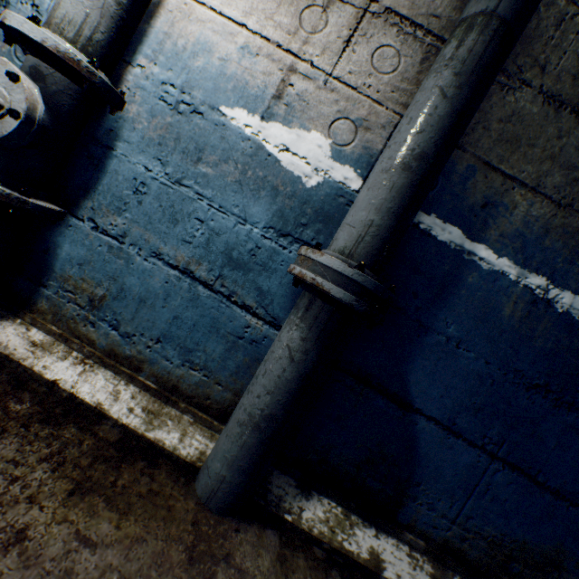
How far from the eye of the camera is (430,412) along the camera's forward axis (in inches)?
45.6

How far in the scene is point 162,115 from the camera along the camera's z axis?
117cm

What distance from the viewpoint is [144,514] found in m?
0.86

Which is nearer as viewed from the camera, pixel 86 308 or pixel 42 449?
pixel 42 449

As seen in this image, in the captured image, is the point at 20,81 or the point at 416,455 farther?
the point at 416,455

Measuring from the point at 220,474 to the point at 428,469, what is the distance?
82 cm

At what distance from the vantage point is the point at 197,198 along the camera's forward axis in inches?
46.0

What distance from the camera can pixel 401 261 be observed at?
1.15 meters

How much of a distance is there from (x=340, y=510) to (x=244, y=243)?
1.13 metres

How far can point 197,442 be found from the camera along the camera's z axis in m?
1.13

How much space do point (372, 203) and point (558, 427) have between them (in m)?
1.16

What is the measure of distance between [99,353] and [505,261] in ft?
5.49

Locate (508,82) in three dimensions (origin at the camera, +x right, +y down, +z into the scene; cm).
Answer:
(85, -80, 112)

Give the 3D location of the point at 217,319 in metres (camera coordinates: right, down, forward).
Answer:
(-0.29, 0.12, 1.18)

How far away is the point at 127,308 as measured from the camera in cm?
119

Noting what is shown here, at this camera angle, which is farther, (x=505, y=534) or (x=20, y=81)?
(x=505, y=534)

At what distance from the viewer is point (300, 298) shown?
1042 millimetres

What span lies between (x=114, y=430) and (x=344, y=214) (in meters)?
1.21

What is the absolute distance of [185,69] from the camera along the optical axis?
1.16 metres

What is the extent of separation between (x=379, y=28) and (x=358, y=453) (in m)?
1.69

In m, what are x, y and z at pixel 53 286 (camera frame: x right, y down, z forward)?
(-0.97, -0.01, 1.19)
